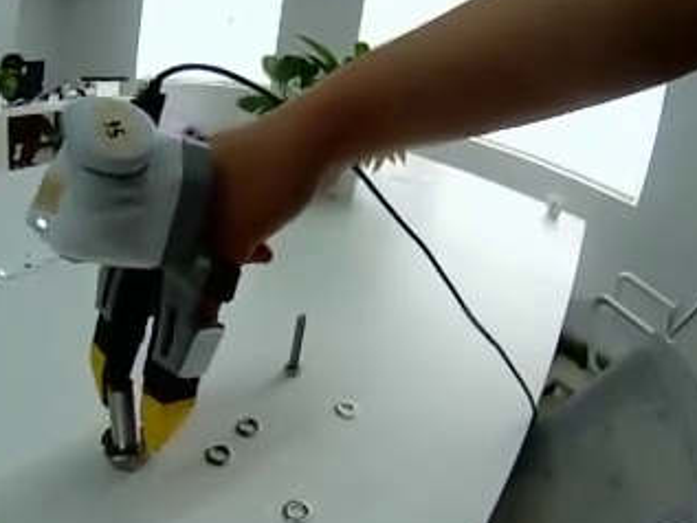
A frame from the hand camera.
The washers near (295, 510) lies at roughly 26.9 cm from the camera.
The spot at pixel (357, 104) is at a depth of 22.3 cm.
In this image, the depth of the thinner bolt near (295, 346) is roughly 40.7 cm.
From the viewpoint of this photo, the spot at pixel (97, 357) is 26.2 cm away.
